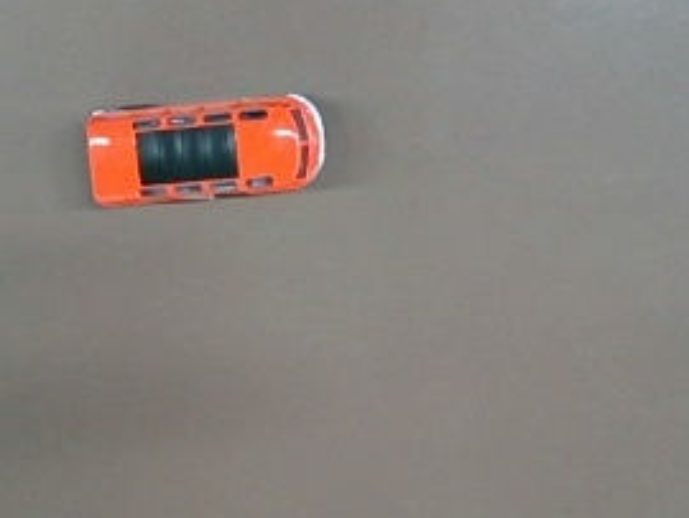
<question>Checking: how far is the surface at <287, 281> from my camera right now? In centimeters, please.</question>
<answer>56.0 cm</answer>
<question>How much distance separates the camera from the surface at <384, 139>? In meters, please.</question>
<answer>0.546 m</answer>
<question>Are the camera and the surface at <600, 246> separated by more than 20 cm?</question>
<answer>yes</answer>
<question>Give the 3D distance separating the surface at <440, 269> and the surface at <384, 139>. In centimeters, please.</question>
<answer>8.0 cm</answer>
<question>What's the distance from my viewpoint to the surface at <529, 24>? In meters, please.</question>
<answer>0.535 m</answer>
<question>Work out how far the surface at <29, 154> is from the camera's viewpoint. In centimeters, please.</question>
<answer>54.2 cm</answer>
